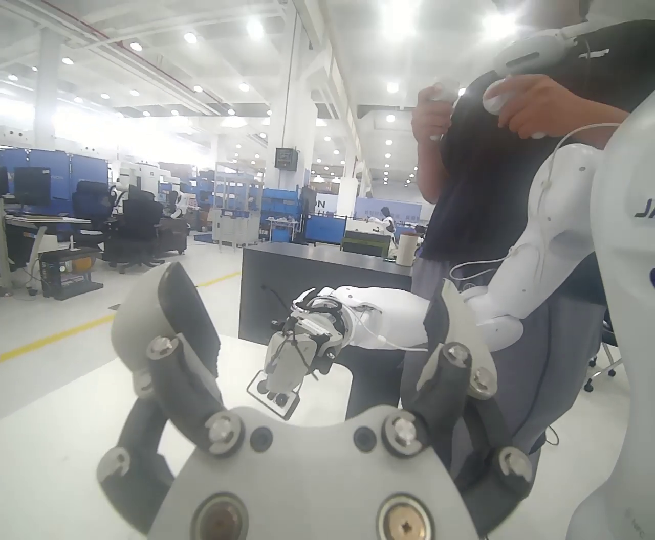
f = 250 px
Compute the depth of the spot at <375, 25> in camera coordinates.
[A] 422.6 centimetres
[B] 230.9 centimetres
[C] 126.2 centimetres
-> A
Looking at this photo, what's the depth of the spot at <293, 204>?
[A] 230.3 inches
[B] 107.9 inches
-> A
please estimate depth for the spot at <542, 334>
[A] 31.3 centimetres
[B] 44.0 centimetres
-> B
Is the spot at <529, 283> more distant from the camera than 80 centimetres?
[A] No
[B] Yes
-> A
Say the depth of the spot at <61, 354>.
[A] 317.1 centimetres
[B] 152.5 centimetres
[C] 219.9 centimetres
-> B
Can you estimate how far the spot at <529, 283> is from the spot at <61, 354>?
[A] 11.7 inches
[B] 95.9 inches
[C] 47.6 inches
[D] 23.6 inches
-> B
